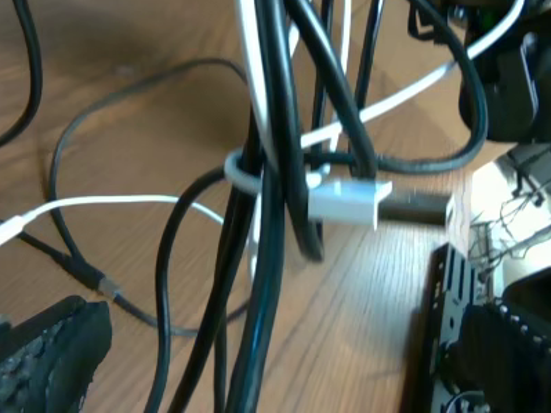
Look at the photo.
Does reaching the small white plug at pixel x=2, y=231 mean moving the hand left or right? Left.
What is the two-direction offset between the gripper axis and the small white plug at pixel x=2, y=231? 18.5cm left, 9.3cm down.
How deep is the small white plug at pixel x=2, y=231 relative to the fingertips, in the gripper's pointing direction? About 16.8cm.
